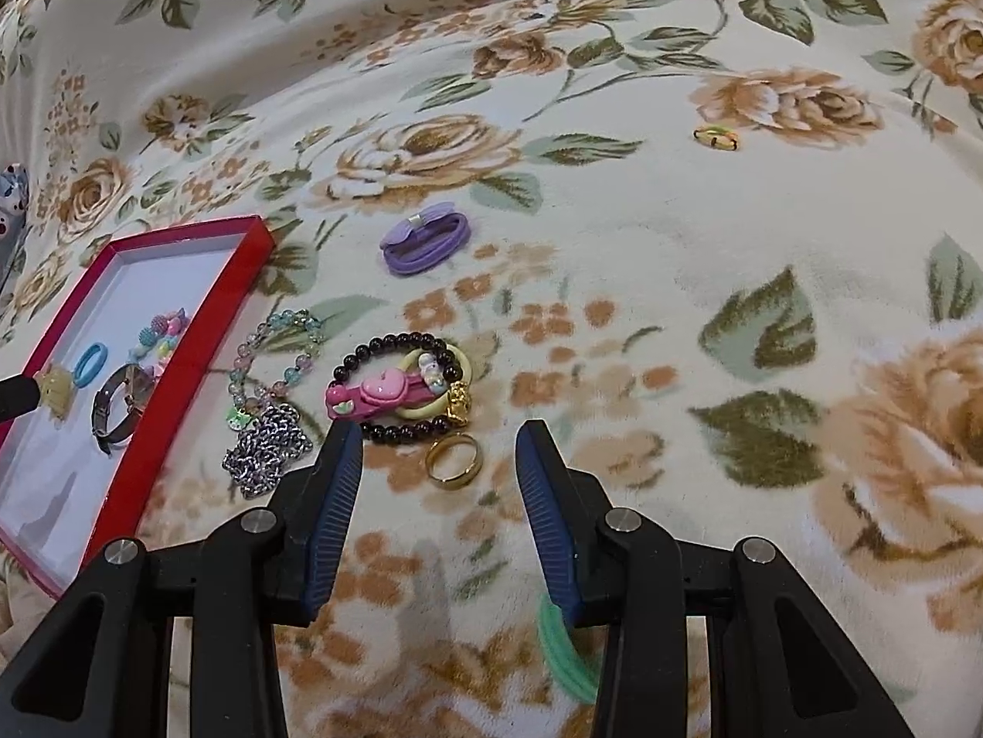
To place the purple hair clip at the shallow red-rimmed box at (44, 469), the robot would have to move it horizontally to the left in the image.
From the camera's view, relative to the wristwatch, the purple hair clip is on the right.
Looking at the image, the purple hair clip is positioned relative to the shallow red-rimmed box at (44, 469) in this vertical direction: up.
